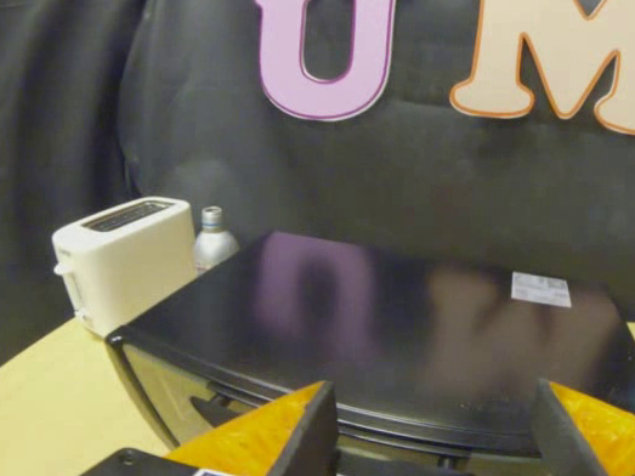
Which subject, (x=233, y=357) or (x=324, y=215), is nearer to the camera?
(x=233, y=357)

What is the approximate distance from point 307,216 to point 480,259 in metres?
0.31

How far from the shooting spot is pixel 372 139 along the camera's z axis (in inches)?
24.02

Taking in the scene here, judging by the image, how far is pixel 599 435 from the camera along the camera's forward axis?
79mm

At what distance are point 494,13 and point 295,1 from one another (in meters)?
0.33

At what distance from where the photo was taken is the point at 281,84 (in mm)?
648

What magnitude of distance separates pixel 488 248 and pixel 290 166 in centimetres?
37.4

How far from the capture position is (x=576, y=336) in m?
0.21

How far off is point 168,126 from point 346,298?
0.67m

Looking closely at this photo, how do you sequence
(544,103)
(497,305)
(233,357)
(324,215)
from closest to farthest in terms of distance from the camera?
(233,357)
(497,305)
(544,103)
(324,215)

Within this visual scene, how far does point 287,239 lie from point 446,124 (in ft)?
1.11

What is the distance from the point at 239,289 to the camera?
0.947 feet

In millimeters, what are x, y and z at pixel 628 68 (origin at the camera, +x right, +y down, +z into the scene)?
(412, -284, 382)

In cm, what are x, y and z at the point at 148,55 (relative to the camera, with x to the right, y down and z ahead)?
(-39.9, -42.7, 71.9)

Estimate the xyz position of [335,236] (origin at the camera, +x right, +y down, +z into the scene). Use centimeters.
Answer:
(3.2, -0.4, 70.8)

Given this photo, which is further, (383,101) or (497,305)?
(383,101)

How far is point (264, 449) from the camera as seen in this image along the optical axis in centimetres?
9.8

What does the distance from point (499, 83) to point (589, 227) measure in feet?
0.95

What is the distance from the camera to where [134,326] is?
24.3 cm

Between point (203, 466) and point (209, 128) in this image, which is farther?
point (209, 128)

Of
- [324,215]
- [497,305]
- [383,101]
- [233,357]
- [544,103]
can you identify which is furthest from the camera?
[324,215]

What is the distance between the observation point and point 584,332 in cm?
21.2

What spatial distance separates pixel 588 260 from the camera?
51.7cm
